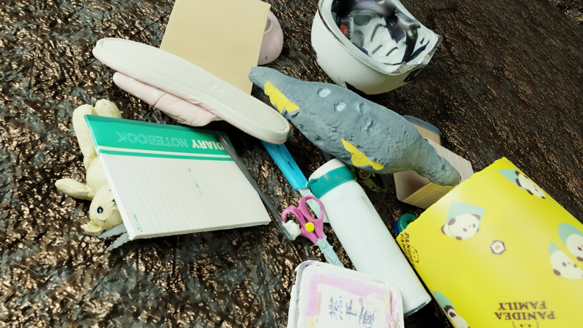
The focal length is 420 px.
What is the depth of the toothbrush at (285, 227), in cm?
55.6
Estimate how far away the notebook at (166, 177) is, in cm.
48.9
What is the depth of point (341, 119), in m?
0.54
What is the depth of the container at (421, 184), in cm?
71.4
